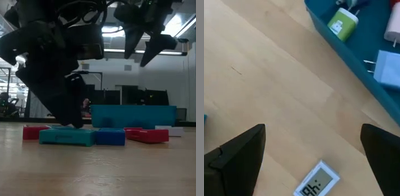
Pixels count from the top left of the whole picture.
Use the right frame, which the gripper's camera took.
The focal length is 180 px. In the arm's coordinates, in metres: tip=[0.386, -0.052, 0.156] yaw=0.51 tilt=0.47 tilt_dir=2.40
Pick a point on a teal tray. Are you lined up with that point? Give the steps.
Teal tray: at (359, 65)
Going straight down, the gripper lands at: (323, 122)
Error right in the picture ≈ 0.044 m
Error up in the picture ≈ 0.070 m
Picture right, in the arm's axes = (cos(yaw), sin(yaw)) = (cos(0.51), sin(0.51)) = (0.873, 0.488)
Picture up, in the arm's axes = (-sin(yaw), cos(yaw)) = (-0.488, 0.873)
Move = error right · picture right + error up · picture up = 0.044 · (0.873, 0.488) + 0.070 · (-0.488, 0.873) = (0.004, 0.083) m
New position = tip + move = (0.386, -0.052) + (0.004, 0.083) = (0.390, 0.031) m
Length of the move = √(0.004² + 0.083²) = 0.083 m
Lined up (within 0.02 m)? 0.083 ≥ 0.02, so no
